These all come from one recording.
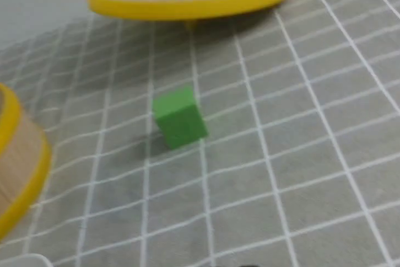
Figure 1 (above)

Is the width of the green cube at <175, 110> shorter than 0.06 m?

Yep

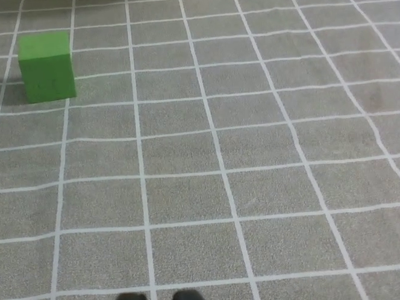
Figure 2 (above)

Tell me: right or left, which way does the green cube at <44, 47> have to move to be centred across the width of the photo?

right

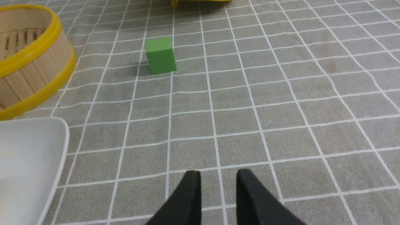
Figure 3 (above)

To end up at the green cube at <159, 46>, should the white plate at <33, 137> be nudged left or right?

right

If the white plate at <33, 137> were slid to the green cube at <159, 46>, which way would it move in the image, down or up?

up

